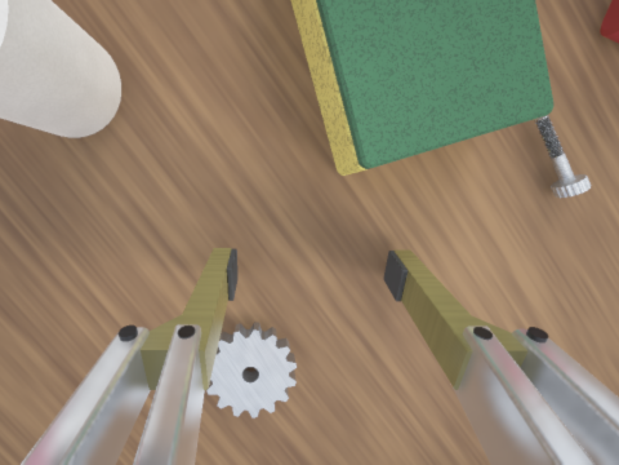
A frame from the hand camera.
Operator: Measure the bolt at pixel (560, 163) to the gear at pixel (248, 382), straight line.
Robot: 16 cm
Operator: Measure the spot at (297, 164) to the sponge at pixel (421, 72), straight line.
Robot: 6 cm
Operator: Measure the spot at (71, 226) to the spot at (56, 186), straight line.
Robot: 2 cm
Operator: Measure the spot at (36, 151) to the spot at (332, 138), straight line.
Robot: 12 cm
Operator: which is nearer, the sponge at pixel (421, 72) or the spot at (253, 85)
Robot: The sponge at pixel (421, 72)
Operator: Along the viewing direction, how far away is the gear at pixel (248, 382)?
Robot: 13 cm
